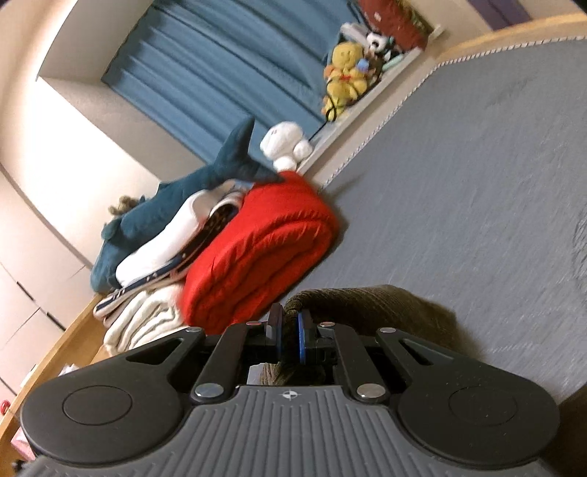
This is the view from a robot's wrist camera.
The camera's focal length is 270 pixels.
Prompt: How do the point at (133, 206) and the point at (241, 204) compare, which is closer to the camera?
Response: the point at (241, 204)

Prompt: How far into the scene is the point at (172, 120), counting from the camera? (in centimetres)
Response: about 169.7 centimetres

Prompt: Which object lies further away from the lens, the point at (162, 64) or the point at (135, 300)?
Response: the point at (162, 64)

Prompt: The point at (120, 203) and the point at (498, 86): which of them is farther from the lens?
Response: the point at (120, 203)

